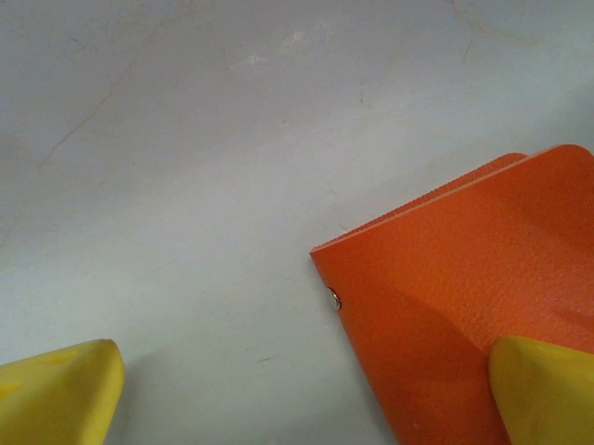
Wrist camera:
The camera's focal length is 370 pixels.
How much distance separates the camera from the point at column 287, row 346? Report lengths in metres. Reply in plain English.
About 0.107 m from the camera.
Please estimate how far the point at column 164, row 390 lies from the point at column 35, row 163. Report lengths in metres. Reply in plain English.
It comes to 0.078 m.
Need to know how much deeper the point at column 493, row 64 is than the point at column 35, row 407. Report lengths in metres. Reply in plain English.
0.042 m farther.
